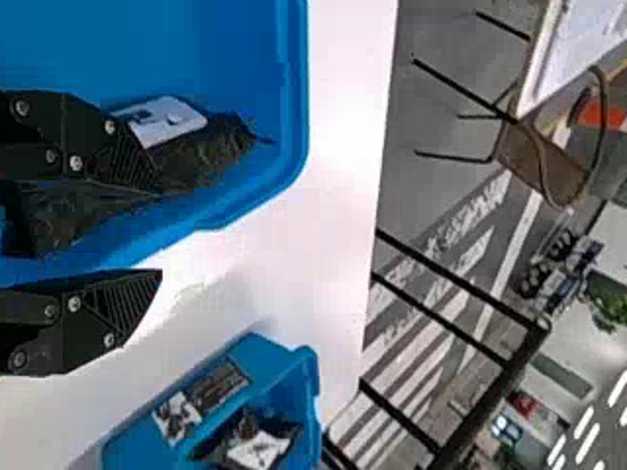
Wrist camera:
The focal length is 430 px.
I want to know how far the spot at 608,384 is from the camera. I need it in m.

7.89 m

The spot at 441,63 and the spot at 112,435: which is further from the camera?

The spot at 441,63

Between the spot at 385,192 and the spot at 375,55, which is further from where the shot was taken?

The spot at 385,192

Determine whether the spot at 530,147 or the spot at 290,300 is closer to the camera.

The spot at 290,300

What's the spatial distance between the spot at 385,192 and the spot at 112,435? I need it in m.

1.96 m

What distance separates the spot at 375,55 from the spot at 290,300? I need it in m.

0.28 m

Give me the direct distance from the spot at 530,147 to the spot at 441,63. I need it in m.

0.55 m

